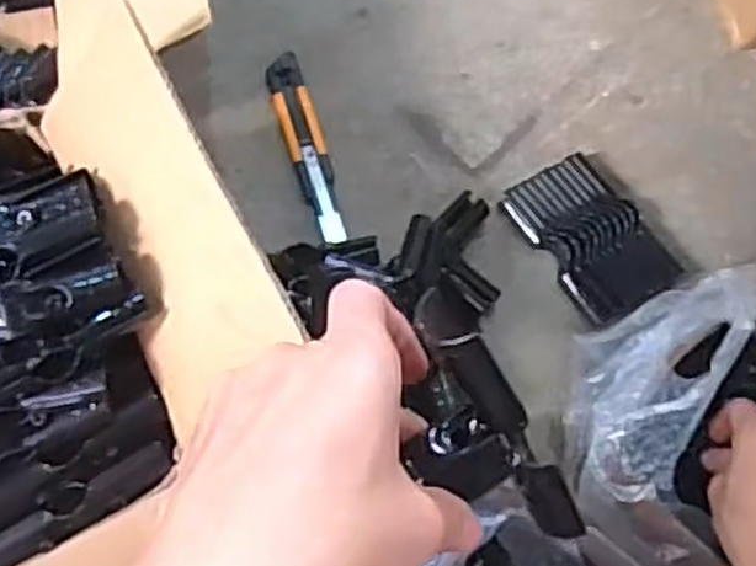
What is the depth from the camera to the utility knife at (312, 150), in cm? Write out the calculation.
Edges: (277, 57), (340, 245)
Physical span across the line of sight ≈ 17.3 cm
Apparent span = √((340 − 277)² + (245 − 57)²) = 198 px
Focal length ≈ 920 px
Distance from the camera = focal length × physical span / apparent span = 920 × 17.3 / 198 = 80.4 cm
